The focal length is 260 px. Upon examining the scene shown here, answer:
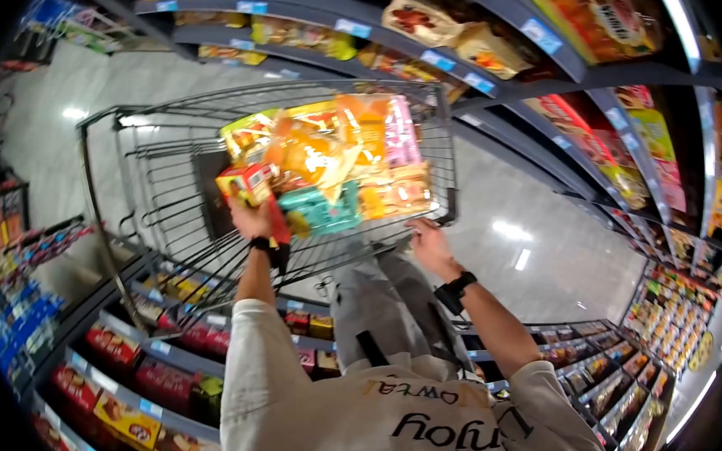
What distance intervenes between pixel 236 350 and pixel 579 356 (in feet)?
7.67

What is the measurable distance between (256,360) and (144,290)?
1.05 meters

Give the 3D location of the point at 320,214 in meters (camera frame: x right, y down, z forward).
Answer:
(-0.106, -0.030, 0.676)

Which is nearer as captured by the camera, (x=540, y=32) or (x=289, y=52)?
(x=540, y=32)

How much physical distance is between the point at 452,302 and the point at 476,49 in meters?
0.57

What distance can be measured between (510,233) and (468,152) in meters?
0.80

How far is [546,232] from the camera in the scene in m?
1.73

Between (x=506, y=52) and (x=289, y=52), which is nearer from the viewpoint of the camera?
(x=506, y=52)

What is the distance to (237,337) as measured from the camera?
30.2 cm

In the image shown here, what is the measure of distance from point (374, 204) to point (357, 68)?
1.613 feet

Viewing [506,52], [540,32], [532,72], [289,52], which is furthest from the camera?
[289,52]

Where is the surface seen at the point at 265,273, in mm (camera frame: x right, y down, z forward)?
(-178, 90, 451)

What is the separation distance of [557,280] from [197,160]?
2876mm

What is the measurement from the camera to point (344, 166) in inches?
22.18

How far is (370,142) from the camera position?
567 millimetres

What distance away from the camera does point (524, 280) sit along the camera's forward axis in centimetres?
185.2

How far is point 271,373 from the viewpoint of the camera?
26.9cm

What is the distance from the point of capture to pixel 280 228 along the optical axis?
2.185 feet

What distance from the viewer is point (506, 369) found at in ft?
1.02

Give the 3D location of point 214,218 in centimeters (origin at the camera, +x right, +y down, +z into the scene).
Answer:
(-37.2, -1.5, 58.1)

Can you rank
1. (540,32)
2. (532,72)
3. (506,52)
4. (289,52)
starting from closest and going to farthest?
(540,32) < (506,52) < (532,72) < (289,52)

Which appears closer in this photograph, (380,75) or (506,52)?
(506,52)

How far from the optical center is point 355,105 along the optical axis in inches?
21.84
